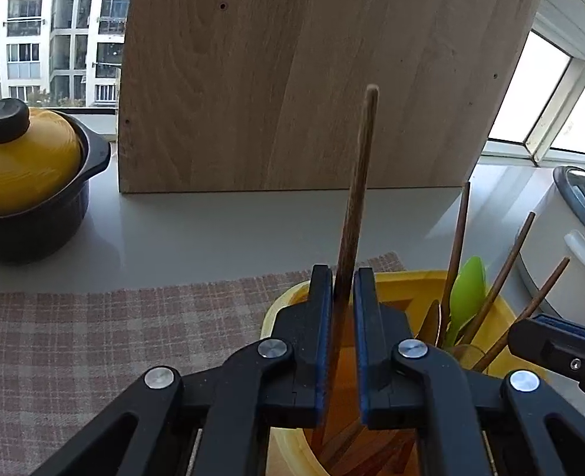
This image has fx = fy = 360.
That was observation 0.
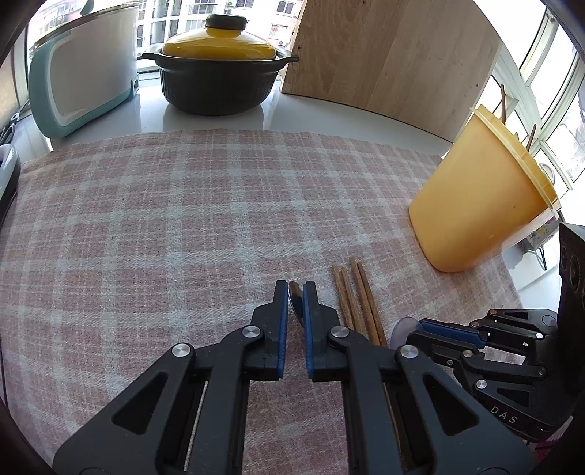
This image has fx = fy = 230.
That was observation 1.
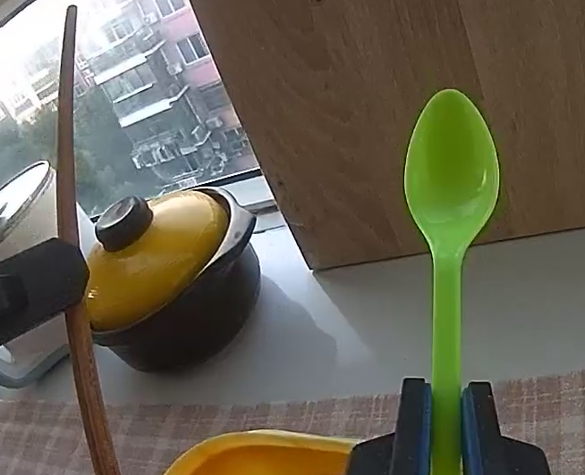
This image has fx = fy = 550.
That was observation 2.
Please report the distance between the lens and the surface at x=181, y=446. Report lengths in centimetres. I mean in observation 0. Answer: 6.6 cm.
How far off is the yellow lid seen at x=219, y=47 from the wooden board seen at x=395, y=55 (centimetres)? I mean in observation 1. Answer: 32.3 cm.
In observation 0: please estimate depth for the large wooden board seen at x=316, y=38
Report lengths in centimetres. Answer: 33.3 cm.
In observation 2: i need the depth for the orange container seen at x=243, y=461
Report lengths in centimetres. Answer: 17.9 cm.
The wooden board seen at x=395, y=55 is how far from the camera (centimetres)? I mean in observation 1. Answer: 29.0 cm.
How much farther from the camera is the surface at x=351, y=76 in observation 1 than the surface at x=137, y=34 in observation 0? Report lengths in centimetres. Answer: 4.7 cm.
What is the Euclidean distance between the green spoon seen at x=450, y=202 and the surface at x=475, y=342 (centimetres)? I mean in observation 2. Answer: 22.4 cm.
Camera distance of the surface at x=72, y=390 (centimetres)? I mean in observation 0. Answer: 21.6 cm.
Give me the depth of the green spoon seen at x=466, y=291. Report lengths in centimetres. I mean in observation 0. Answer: 19.0 cm.
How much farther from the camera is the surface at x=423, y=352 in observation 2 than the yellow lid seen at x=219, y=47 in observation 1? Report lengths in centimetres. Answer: 17.8 cm.
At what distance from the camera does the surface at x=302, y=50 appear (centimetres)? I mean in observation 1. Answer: 26.4 cm.
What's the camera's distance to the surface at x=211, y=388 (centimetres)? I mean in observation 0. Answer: 7.6 cm.
